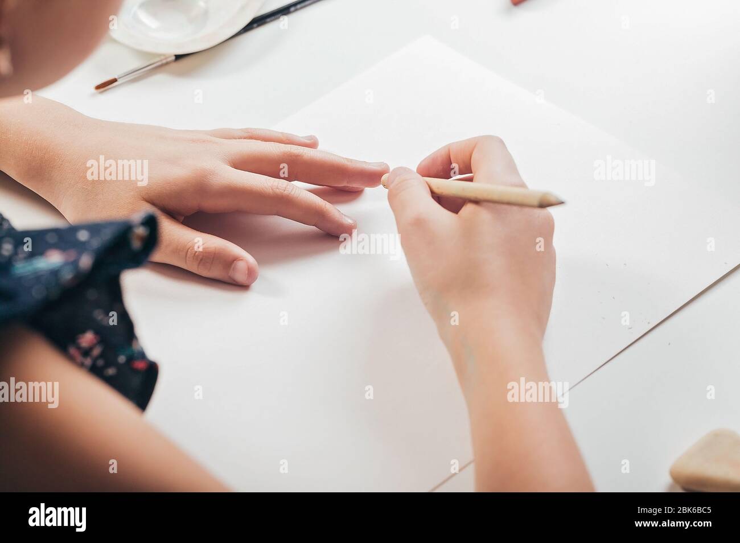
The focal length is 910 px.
Tell me the distance from the viewpoint to the wooden pencil at (488, 192).
Options: 386mm | 263mm
386mm
Tell me the distance from the viewpoint to the point at (670, 337).
Options: 404mm | 610mm
404mm
Tell me the distance from the viewpoint to the point at (590, 31).
Options: 572mm | 323mm
572mm
Tell me the distance from the viewpoint to the point at (480, 345).
Options: 78mm | 370mm | 170mm
370mm
